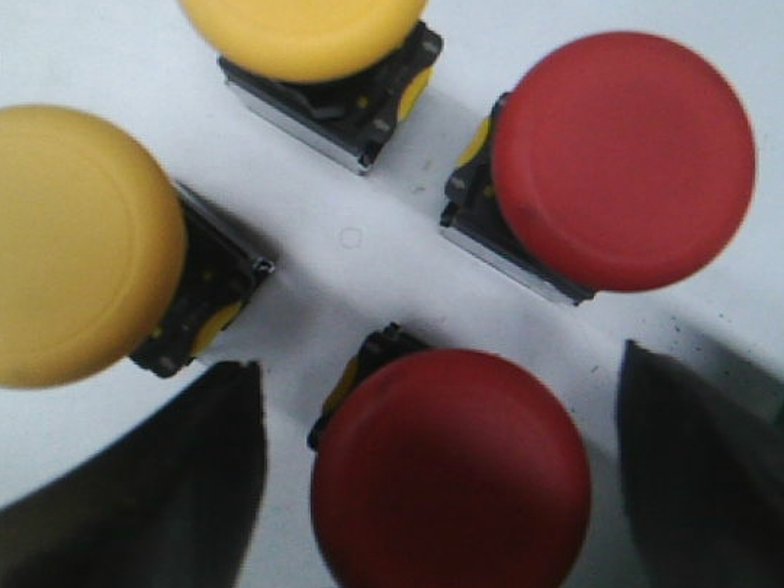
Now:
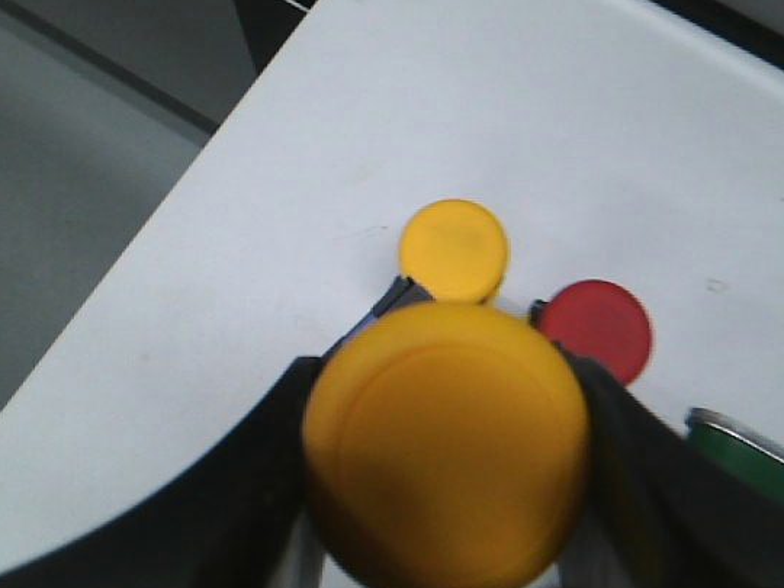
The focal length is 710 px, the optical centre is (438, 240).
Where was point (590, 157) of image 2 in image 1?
out of view
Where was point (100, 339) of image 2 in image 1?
out of view
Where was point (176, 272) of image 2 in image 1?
out of view
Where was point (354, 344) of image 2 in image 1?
moved
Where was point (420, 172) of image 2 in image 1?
out of view
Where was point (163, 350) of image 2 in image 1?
out of view
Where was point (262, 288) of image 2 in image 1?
[17, 57]
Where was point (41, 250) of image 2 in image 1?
out of view
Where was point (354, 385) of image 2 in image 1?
moved
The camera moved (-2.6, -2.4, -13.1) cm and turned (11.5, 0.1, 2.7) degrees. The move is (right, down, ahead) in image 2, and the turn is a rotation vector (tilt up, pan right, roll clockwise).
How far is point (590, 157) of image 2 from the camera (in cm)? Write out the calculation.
Match in image 1: out of view, so can't triangulate
Depth ≈ 33.6 cm
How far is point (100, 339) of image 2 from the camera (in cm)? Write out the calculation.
Match in image 1: out of view, so can't triangulate
Depth ≈ 29.7 cm
